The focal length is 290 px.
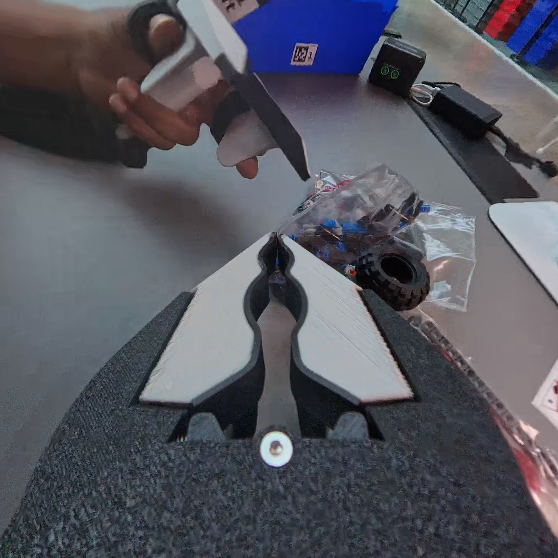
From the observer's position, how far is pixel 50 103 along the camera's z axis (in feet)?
0.890

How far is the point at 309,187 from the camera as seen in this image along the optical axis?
12.32 inches

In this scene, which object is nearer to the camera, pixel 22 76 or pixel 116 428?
pixel 116 428

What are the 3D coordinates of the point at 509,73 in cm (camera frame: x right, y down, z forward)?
(257.6, -231.5, 308.3)

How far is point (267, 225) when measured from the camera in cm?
27.2

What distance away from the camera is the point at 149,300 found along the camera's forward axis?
0.210m

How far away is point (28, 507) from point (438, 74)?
826 millimetres

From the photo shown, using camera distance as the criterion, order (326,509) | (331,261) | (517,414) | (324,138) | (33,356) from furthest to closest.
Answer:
1. (324,138)
2. (517,414)
3. (33,356)
4. (331,261)
5. (326,509)

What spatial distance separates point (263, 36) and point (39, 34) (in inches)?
10.73

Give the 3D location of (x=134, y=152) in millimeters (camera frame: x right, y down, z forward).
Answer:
(-125, -110, 241)

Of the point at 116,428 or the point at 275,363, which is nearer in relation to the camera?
the point at 116,428

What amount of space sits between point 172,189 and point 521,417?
0.354m

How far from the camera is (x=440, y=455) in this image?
0.056m

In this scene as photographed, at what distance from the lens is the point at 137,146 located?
237 mm

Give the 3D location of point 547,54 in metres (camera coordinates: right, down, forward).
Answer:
(3.274, -2.751, 3.341)

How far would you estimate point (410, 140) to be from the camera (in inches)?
16.38

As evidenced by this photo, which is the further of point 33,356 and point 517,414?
point 517,414

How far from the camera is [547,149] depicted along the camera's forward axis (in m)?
2.185

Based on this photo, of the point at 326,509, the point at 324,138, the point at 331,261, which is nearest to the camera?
the point at 326,509

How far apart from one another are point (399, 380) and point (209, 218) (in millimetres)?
228

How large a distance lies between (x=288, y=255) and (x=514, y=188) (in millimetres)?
465

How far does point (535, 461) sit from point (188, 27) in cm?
32.1

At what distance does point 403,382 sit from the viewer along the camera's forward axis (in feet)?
0.226
